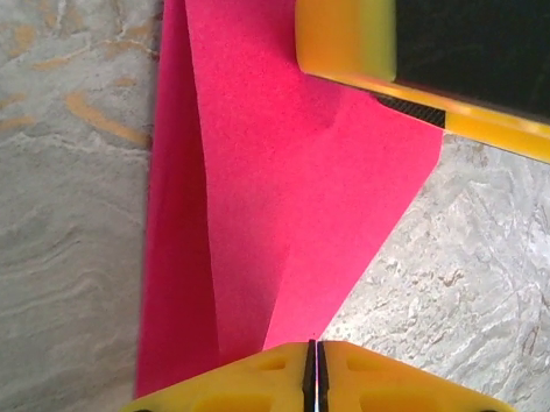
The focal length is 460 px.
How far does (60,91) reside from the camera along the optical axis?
7.7cm

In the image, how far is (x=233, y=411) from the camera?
0.072m

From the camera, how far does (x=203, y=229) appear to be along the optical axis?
9.6cm

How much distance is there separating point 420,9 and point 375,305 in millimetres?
98

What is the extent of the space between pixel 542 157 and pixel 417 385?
0.071 meters

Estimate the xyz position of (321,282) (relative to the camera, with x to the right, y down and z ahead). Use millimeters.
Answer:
(12, 20, 119)

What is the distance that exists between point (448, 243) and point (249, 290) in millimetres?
83

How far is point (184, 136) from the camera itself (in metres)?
0.090

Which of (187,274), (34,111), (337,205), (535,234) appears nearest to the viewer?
(34,111)

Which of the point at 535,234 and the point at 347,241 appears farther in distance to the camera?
the point at 535,234

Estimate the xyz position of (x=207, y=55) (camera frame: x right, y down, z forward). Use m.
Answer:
(-0.013, -0.030, 0.090)

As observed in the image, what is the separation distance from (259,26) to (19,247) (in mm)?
61

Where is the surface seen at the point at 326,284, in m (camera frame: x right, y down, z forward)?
(0.014, 0.021, 0.120)

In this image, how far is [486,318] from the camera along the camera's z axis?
18.1 centimetres

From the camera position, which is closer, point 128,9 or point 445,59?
point 445,59

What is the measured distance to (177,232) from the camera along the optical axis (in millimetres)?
93

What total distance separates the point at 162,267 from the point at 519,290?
16.9cm

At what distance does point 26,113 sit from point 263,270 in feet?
0.188

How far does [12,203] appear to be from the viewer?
0.075m

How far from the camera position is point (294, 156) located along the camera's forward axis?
10.6 centimetres

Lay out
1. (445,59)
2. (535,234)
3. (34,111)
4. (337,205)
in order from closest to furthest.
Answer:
(445,59)
(34,111)
(337,205)
(535,234)

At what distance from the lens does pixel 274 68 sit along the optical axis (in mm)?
99
